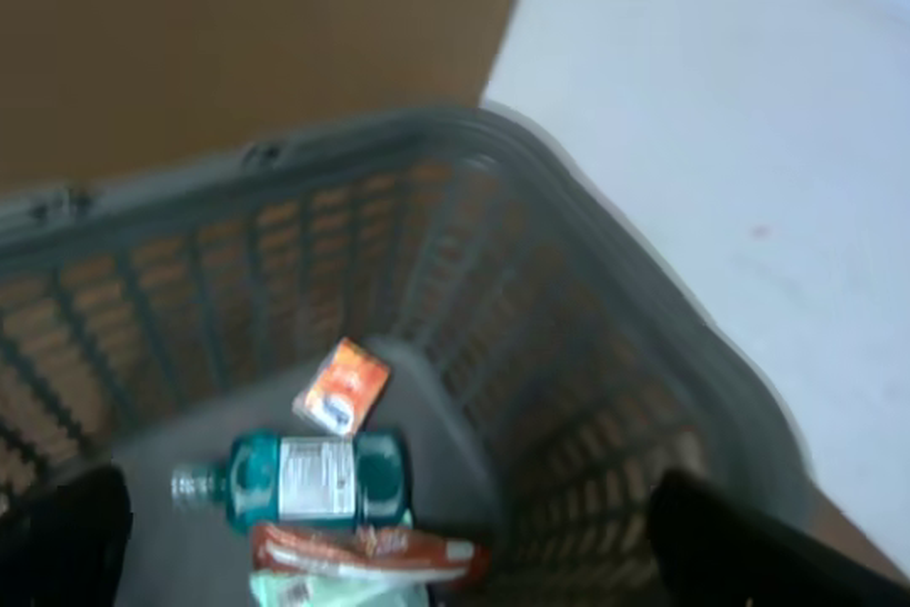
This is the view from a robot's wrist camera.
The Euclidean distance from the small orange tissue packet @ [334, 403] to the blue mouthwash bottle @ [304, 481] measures 7 cm.
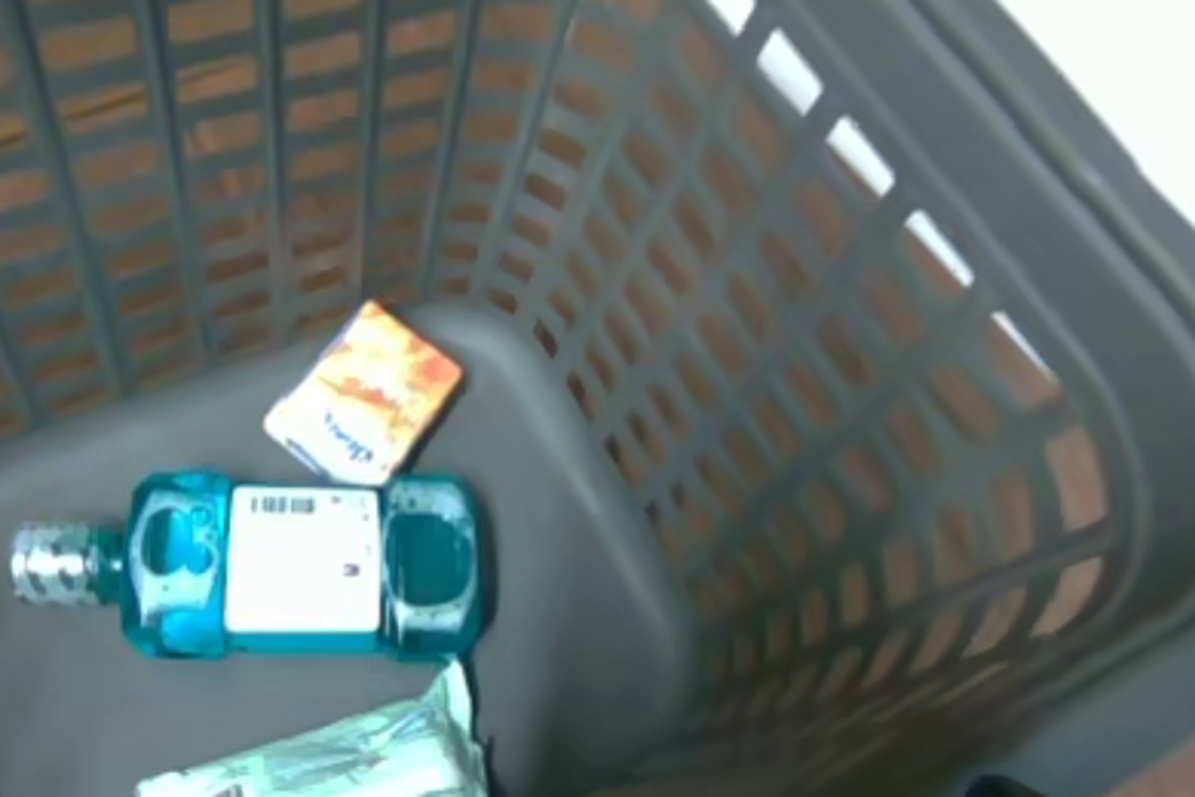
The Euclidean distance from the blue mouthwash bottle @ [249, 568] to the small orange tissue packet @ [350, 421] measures 8 cm.
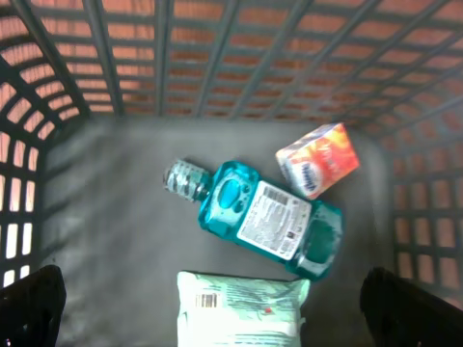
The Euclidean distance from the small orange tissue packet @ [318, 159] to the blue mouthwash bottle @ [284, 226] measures 8 cm.
